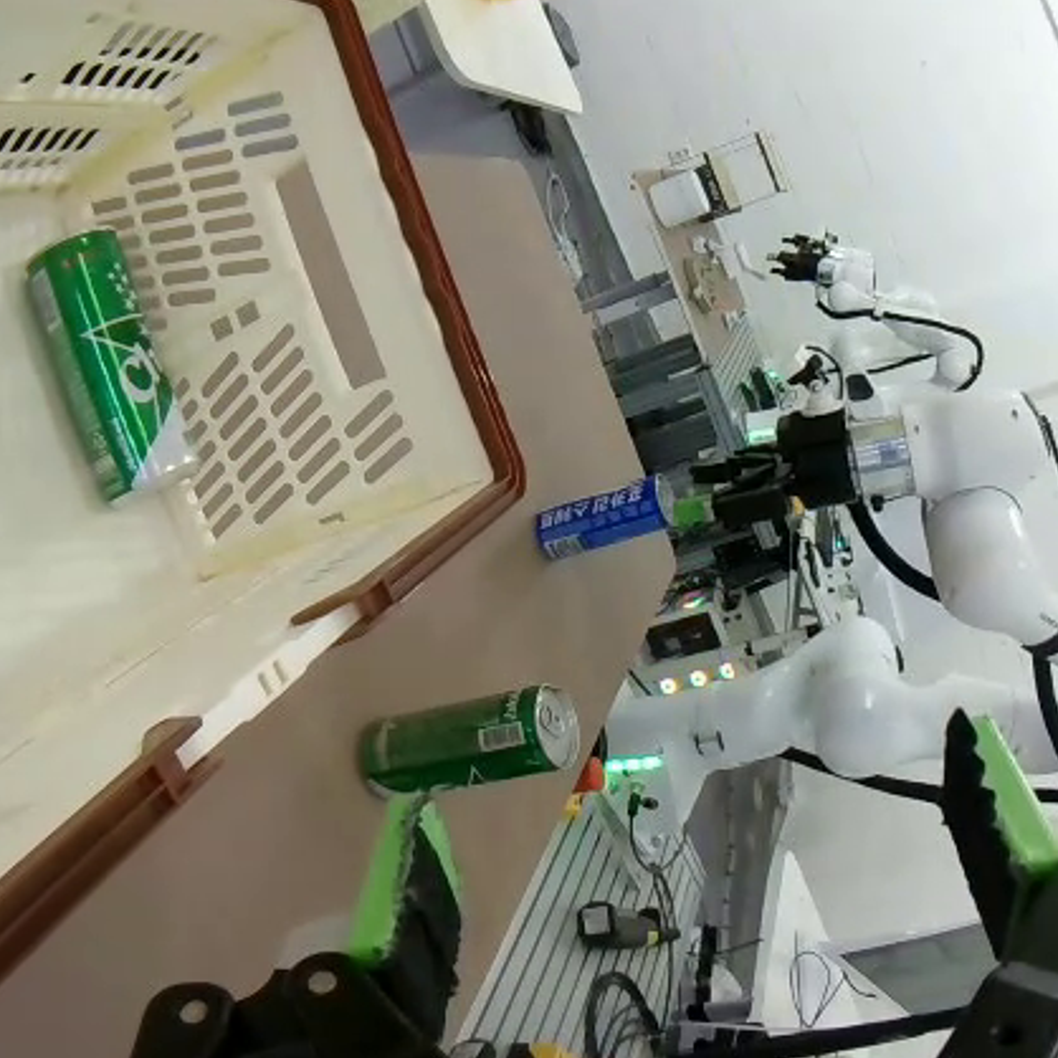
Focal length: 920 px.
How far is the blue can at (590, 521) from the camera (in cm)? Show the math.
Actual size ≈ 13.3 cm
Edge pixels: (537, 536), (671, 499)
Size in the image = √((671 - 537)² + (536 - 499)²) = 139 px
Distance from the camera = focal length × actual size / size in the image = 920 × 13.3 / 139 = 88.0 cm
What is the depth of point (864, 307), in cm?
263.9
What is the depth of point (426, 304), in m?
0.381
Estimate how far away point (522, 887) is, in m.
0.671
